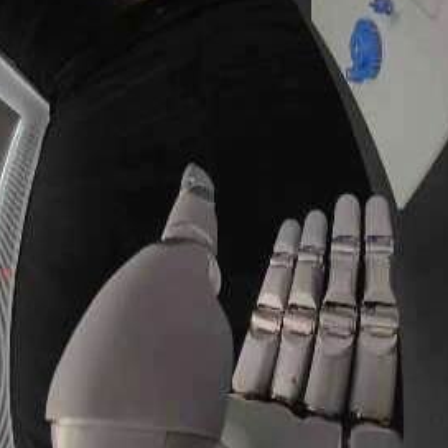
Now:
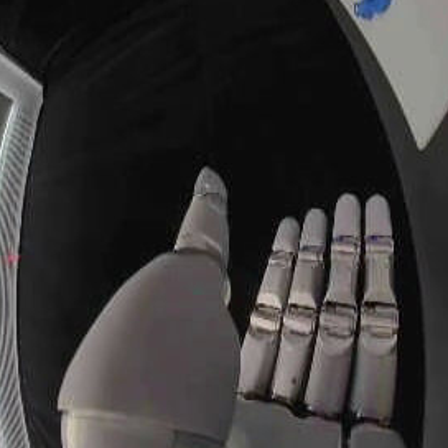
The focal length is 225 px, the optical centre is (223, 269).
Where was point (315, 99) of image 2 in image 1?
[311, 143]
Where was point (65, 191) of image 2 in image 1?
[66, 212]
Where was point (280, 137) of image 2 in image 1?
[276, 179]
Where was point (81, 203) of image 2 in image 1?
[82, 226]
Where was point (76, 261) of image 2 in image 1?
[74, 282]
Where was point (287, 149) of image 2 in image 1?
[282, 190]
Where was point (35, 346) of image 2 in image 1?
[27, 361]
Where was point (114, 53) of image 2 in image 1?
[121, 81]
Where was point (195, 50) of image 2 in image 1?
[199, 87]
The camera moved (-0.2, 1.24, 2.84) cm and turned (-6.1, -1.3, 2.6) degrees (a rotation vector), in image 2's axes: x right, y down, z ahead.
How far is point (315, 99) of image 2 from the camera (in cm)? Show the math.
In image 1: (311, 143)
Lens distortion: too large to triangulate
Depth ≈ 65.0 cm
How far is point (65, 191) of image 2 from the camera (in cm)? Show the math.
In image 1: (66, 212)
Lens distortion: too large to triangulate
Depth ≈ 95.2 cm
